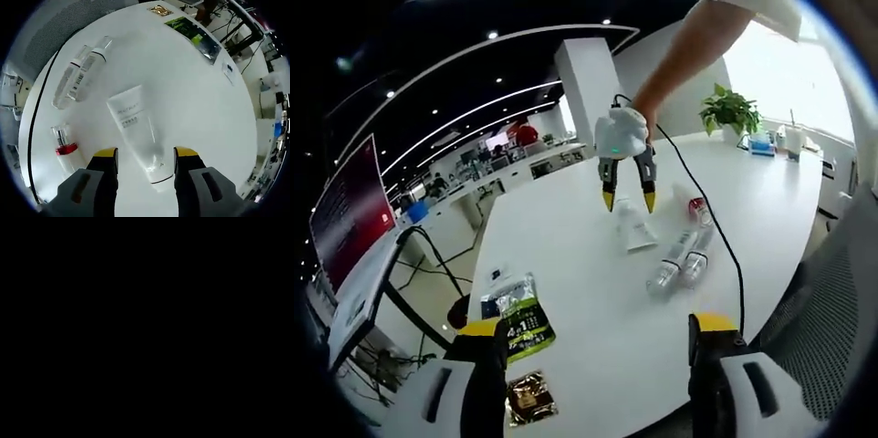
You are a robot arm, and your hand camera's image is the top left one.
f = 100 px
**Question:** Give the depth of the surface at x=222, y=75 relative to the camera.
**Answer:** 7.0 in.

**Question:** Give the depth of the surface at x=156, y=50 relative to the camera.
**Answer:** 6.4 in.

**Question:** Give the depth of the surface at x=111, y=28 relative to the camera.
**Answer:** 6.1 in.

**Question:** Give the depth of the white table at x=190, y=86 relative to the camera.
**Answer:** 6.5 in.

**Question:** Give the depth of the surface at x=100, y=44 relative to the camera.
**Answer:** 5.6 in.

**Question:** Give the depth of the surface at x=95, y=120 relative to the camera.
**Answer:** 5.7 in.

